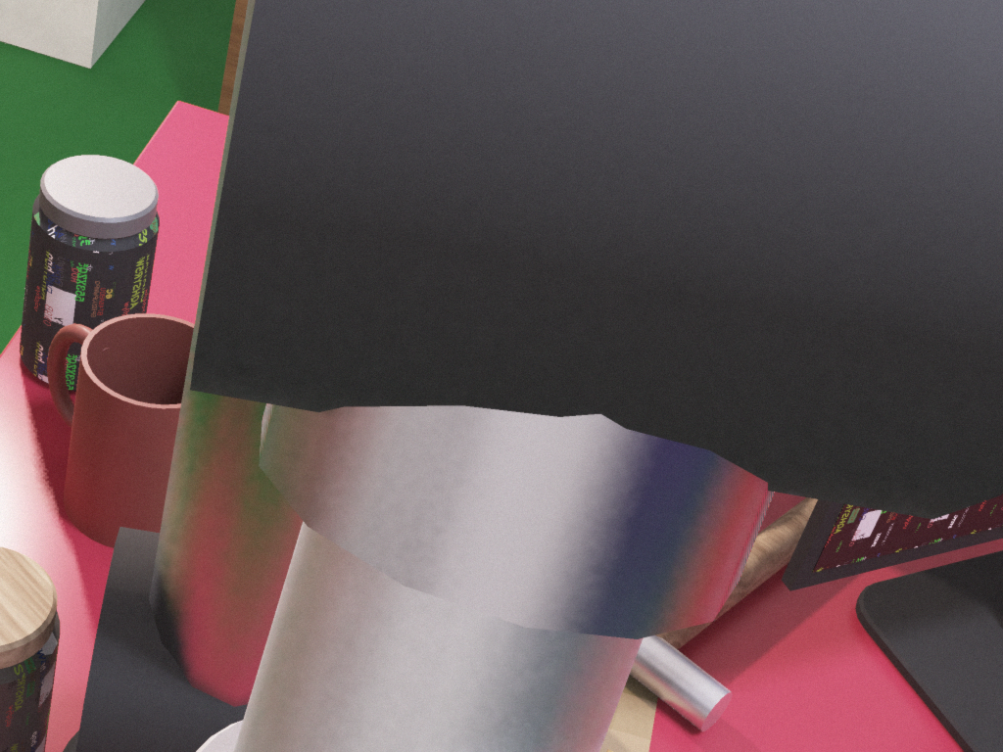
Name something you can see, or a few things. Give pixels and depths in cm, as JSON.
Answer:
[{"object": "mug", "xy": [118, 426], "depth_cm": 97.8}]

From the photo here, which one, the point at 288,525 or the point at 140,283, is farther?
the point at 140,283

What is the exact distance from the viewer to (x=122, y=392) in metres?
1.053

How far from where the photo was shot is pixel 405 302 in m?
0.248

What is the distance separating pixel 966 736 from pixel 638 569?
0.835m

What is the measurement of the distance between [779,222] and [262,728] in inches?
5.18

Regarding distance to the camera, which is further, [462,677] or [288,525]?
[288,525]

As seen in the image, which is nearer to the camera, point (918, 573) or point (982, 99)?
point (982, 99)

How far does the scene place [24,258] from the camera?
2.400 meters

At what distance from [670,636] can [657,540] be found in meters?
0.781

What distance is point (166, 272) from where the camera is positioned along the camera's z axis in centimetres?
123.3

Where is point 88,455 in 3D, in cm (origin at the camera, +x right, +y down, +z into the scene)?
(-22.0, 4.3, 100.1)

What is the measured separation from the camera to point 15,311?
2.315 meters

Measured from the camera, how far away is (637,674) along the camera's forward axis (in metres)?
1.033

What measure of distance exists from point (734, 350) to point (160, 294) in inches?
39.16

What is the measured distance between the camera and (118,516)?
1.016 meters

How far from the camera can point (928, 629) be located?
1.120 meters

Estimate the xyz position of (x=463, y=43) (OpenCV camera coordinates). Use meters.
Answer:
(-0.005, -0.041, 0.233)
